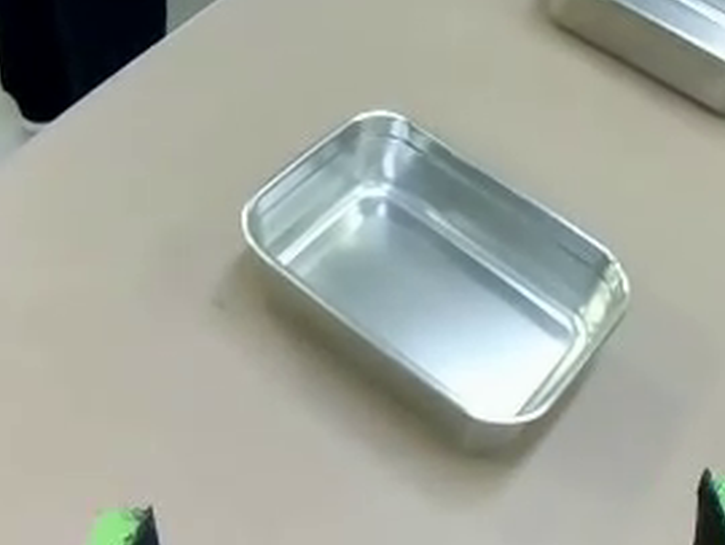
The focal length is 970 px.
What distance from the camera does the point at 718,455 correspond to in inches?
19.64

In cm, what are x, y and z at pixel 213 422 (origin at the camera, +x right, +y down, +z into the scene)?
(-7.5, 7.6, 48.3)

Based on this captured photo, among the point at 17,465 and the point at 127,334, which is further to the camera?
the point at 127,334

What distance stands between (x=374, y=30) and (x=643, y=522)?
0.376 m

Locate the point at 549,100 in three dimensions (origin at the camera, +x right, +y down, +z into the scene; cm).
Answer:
(12.5, -11.5, 64.0)

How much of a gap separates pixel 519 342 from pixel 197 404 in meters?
0.176

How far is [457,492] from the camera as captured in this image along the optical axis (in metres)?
0.474

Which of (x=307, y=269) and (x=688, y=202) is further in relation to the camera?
(x=688, y=202)

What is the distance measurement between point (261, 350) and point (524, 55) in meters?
0.297

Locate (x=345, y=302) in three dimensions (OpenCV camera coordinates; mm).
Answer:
(-10, 16, 531)

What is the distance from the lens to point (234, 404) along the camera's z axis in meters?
0.490

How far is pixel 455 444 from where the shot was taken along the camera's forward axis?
1.610 feet

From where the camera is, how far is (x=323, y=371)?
1.665ft

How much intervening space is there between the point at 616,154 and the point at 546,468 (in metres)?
0.233

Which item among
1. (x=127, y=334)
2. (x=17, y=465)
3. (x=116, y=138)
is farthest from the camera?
(x=116, y=138)

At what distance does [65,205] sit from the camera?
55.1 cm

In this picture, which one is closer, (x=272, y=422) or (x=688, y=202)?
(x=272, y=422)

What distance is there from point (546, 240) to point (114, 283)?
0.779 feet

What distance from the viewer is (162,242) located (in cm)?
54.3

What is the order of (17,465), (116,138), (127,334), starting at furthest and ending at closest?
(116,138), (127,334), (17,465)

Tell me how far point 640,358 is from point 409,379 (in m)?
0.144

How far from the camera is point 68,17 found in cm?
135.9

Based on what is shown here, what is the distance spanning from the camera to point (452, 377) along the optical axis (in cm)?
50.8
